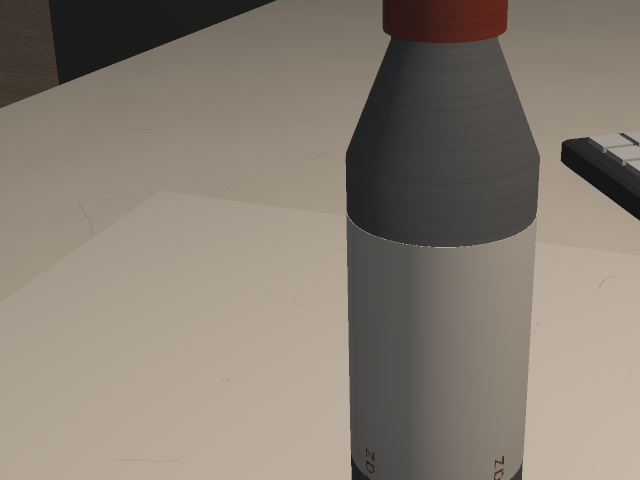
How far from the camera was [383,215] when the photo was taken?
10.73 inches

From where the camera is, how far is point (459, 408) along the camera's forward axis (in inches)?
11.35

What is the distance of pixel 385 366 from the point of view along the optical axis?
0.289 m

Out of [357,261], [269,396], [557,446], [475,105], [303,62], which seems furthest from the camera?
[303,62]

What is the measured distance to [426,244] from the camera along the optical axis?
10.63 inches

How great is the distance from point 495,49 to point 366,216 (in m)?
0.051

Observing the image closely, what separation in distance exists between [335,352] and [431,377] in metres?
0.121

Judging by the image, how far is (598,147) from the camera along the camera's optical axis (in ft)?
1.802

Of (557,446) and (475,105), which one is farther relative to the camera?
(557,446)

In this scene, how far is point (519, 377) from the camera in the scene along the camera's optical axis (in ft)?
0.972

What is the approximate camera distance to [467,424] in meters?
0.291

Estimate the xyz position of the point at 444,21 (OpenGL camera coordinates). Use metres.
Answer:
(0.028, 0.050, -0.257)

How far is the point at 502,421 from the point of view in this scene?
11.65 inches

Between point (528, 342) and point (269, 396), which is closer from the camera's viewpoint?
point (528, 342)

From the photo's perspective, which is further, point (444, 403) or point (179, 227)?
point (179, 227)

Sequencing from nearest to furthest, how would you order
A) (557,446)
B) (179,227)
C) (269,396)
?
(557,446) → (269,396) → (179,227)

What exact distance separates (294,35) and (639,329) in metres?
0.490

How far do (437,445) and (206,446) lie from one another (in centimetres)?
8.9

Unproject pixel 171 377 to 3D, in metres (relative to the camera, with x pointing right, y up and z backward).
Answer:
(-0.052, -0.048, -0.390)

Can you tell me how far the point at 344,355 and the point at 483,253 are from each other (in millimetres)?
138

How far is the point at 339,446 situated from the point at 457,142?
0.126 meters

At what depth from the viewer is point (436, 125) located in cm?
26.3

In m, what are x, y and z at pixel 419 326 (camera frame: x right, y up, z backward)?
(0.025, -0.022, -0.279)
